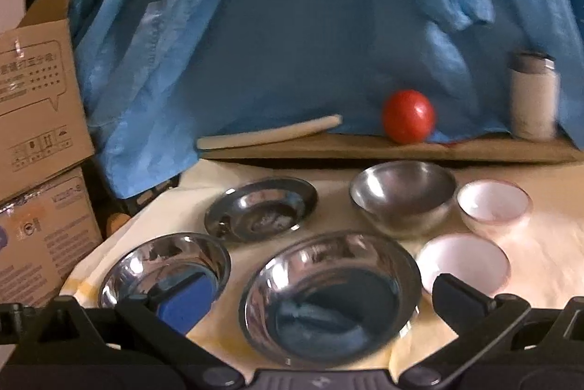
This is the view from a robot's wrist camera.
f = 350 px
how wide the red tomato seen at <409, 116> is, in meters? 0.072 meters
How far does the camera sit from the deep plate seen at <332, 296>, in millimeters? 314 millimeters
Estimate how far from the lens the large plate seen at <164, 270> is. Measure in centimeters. 37.6 centimeters
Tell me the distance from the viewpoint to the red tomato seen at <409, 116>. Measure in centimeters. 41.4 centimeters
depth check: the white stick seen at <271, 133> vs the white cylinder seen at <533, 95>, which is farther the white stick
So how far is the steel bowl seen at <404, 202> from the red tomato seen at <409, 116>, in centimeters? 10.8 centimeters
